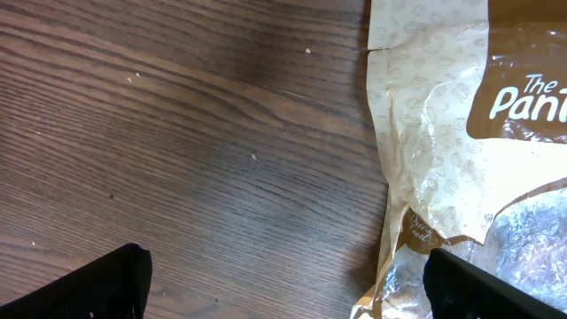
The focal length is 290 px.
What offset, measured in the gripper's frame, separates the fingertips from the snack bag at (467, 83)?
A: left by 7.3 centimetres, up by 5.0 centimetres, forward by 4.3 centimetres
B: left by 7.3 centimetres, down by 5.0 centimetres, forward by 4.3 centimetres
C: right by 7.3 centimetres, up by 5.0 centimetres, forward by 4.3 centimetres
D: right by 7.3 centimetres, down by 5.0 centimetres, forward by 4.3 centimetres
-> C
